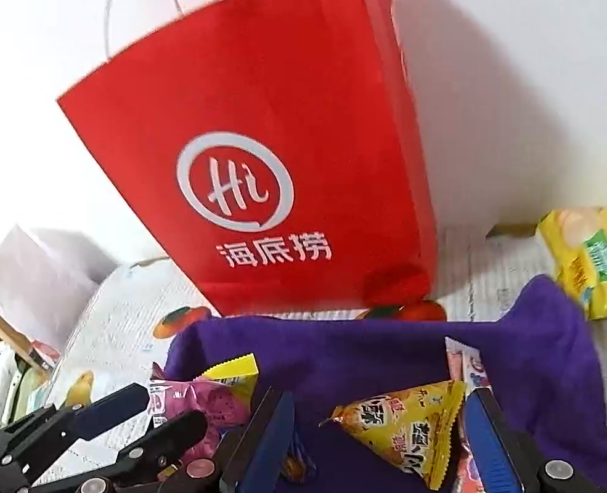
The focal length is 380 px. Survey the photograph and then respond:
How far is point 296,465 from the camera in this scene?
229 millimetres

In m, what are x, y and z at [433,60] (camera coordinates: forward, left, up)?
(0.273, -0.098, 0.157)

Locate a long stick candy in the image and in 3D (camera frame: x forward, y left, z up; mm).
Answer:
(465, 366), at (218, -103, -76)

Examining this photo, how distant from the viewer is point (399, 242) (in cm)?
26.1

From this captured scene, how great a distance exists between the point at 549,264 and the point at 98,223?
587 millimetres

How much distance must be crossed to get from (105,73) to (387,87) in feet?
0.575

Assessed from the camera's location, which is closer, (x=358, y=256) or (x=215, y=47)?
(x=215, y=47)

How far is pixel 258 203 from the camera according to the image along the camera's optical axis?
0.258 metres

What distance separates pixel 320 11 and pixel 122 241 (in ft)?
1.584

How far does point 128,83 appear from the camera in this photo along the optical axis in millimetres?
205

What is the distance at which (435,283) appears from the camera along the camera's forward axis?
12.97 inches

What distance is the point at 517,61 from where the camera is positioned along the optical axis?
0.248 metres

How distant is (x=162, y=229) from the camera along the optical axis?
308 millimetres

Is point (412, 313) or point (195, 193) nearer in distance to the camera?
point (195, 193)

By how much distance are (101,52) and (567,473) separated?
1.553 feet

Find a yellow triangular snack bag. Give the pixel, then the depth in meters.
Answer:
(410, 434), 0.192 meters

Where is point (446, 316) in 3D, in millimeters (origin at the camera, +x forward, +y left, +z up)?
(297, -119, -58)

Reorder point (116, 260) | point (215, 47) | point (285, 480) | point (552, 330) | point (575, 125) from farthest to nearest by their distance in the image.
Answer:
point (116, 260), point (575, 125), point (285, 480), point (552, 330), point (215, 47)

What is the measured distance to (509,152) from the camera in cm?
30.4
